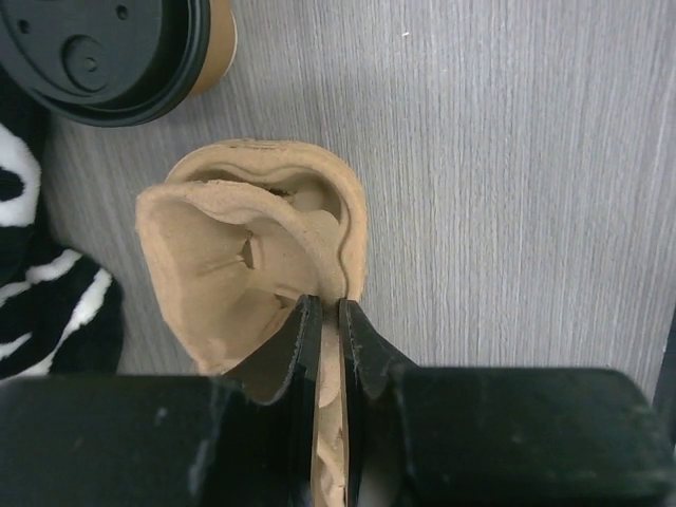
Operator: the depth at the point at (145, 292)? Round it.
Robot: 0.30 m
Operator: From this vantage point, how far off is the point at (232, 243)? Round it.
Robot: 0.20 m
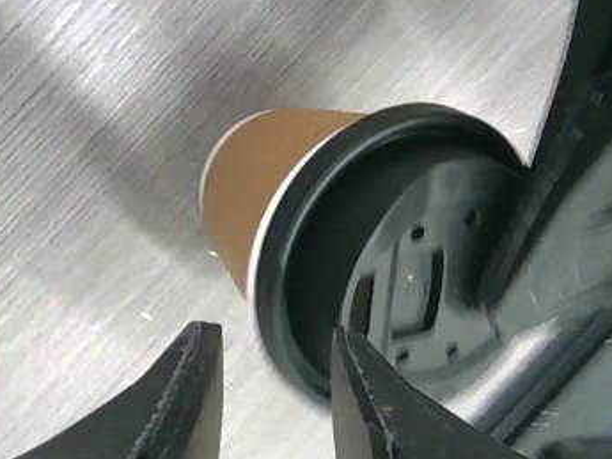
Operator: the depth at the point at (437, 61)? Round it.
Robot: 0.28 m
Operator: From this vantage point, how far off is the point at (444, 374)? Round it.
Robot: 0.19 m
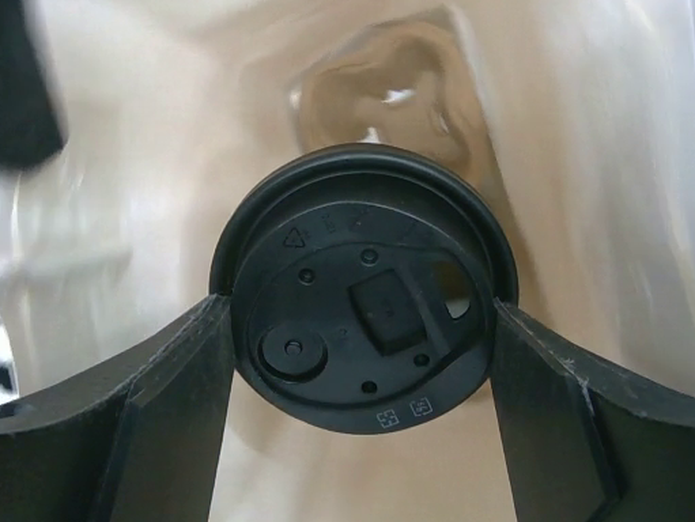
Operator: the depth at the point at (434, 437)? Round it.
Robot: 0.38 m
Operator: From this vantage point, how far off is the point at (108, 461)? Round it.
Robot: 0.08 m
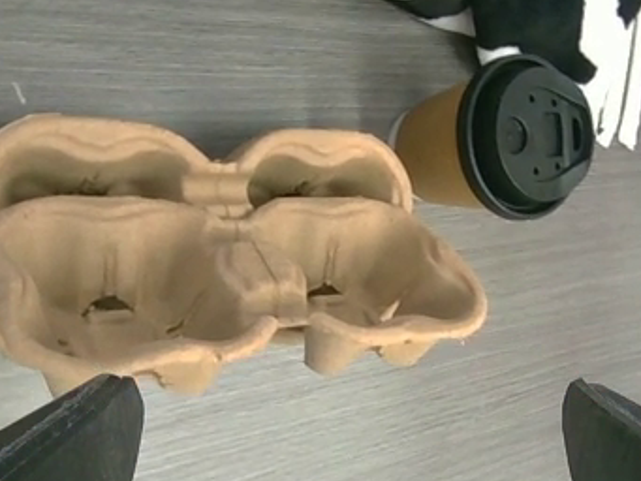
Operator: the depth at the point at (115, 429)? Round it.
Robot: 0.13 m
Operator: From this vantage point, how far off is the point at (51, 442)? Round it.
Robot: 0.11 m
